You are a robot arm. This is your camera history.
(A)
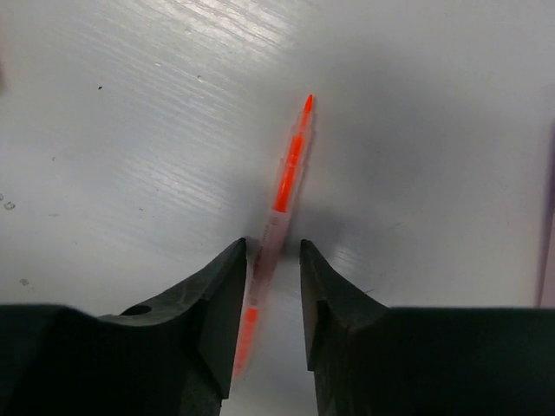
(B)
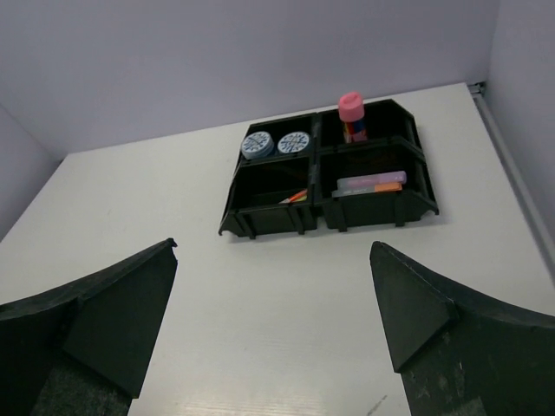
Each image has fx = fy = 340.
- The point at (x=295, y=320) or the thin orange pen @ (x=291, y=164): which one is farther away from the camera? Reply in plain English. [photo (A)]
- The point at (x=295, y=320), by depth.
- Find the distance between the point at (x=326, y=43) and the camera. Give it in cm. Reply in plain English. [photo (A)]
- The camera is 11.9 centimeters from the point at (x=326, y=43).
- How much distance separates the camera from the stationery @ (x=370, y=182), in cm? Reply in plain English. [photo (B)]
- It's 57.7 centimeters away.
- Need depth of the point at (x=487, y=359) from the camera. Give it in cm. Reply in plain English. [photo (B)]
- Roughly 6.3 centimeters.
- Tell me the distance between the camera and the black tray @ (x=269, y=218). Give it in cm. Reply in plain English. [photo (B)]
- It's roughly 56.6 centimeters from the lens.
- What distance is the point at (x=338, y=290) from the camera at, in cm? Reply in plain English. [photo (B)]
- Depth: 49.6 centimeters.
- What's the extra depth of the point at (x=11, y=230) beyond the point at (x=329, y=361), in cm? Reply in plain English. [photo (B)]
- Looks like 40.4 centimeters.
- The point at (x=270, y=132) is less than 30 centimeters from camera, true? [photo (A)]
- Yes
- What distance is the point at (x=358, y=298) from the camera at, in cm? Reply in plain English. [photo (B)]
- 47.9 centimeters.
